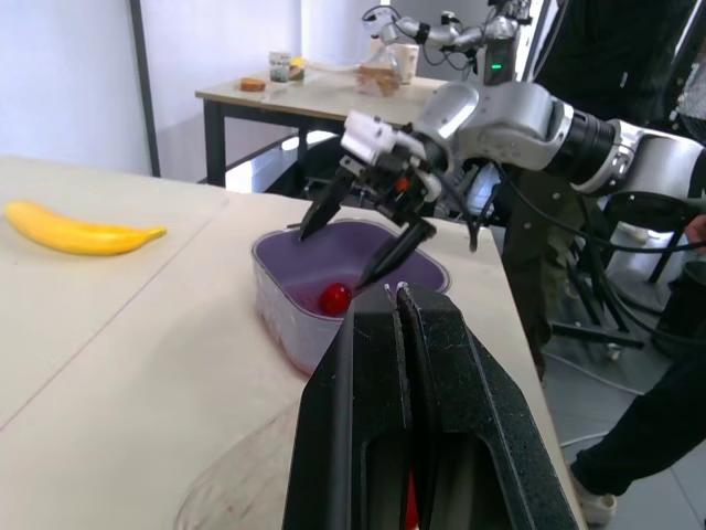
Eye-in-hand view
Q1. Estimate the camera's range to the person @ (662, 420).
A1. 851 mm

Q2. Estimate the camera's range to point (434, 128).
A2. 350 mm

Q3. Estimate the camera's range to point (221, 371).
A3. 350 mm

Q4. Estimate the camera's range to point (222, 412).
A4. 315 mm

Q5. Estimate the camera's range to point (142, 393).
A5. 323 mm

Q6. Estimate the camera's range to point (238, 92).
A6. 1231 mm

